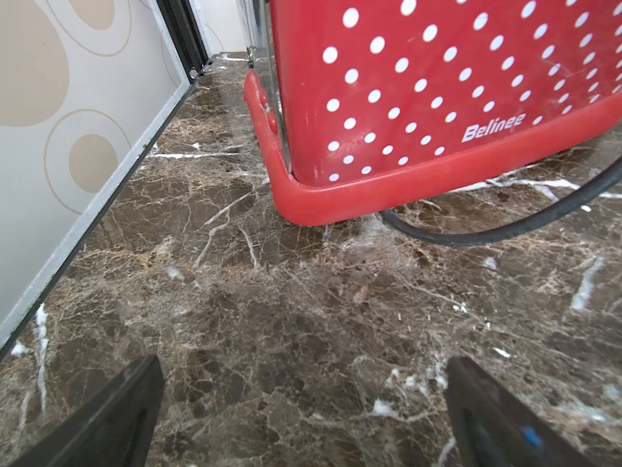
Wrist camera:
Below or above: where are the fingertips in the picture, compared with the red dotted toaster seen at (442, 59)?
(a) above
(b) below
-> b
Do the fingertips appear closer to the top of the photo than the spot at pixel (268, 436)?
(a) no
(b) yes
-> b
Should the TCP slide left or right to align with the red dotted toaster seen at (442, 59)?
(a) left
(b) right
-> b
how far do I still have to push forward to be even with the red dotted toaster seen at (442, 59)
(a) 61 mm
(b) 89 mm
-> b
